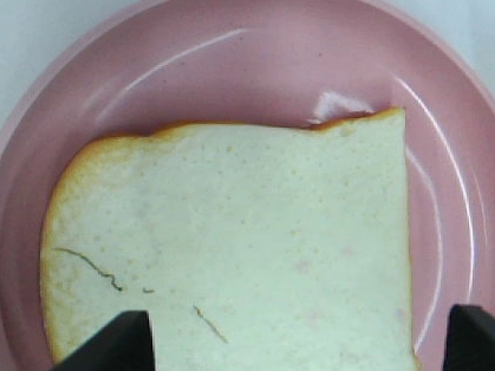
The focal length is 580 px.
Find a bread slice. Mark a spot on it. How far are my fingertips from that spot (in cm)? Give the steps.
Where the fingertips would meet: pixel (297, 349), depth ~ 12.1 cm
Bread slice: pixel (256, 239), depth ~ 20.2 cm
Forward = object depth - fingertip depth = 20.2 - 12.1 = 8.1 cm
Right of the fingertips ~ -1.4 cm
Down from the fingertips ~ -1.7 cm
Distance = sqrt(forward**2 + right**2 + down**2) = sqrt(8.1**2 + (-1.4)**2 + (-1.7)**2) = 8.4 cm
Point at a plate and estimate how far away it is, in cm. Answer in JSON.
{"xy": [261, 50], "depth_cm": 21.9}
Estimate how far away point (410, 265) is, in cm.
22.5
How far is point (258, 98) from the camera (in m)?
0.223
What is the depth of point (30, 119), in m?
0.180
